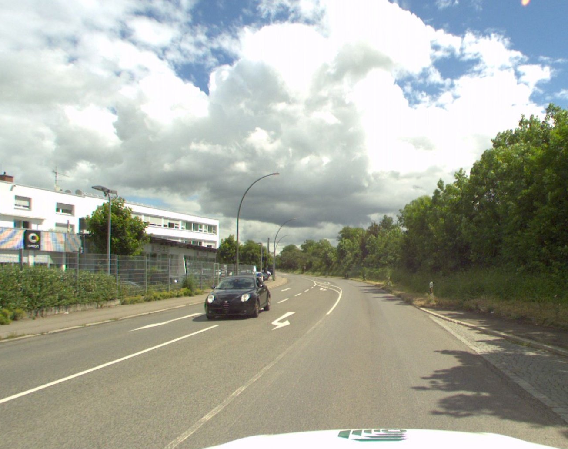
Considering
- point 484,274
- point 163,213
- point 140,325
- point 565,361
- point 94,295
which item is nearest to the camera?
point 565,361

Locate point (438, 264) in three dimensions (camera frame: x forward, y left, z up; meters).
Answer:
(24.31, -9.44, -2.39)

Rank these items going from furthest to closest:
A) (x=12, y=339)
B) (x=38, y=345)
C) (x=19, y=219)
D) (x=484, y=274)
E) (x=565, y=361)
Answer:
(x=19, y=219), (x=484, y=274), (x=12, y=339), (x=38, y=345), (x=565, y=361)

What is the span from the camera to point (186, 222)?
7803 cm

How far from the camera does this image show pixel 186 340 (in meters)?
9.94

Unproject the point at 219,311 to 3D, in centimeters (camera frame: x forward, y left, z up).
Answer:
(1454, 201, -289)

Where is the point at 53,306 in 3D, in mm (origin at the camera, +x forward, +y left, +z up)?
(16090, 7632, -2872)

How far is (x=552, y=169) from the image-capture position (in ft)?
42.3

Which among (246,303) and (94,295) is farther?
(94,295)

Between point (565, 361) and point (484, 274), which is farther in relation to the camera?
point (484, 274)

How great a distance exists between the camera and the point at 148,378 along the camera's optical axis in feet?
21.0

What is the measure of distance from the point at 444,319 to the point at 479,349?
5176 millimetres

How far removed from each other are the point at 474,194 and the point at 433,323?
45.1ft

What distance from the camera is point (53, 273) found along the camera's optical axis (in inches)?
631

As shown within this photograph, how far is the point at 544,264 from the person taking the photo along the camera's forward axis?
13.1 metres

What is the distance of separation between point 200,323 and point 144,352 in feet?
15.8

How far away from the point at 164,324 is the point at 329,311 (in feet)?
19.3

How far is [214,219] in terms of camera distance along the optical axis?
83.7 meters

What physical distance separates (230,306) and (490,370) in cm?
970

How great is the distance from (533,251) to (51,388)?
46.9ft

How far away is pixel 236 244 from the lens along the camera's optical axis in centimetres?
4541

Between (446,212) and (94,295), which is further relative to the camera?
(446,212)

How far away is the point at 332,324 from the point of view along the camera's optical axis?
39.9ft
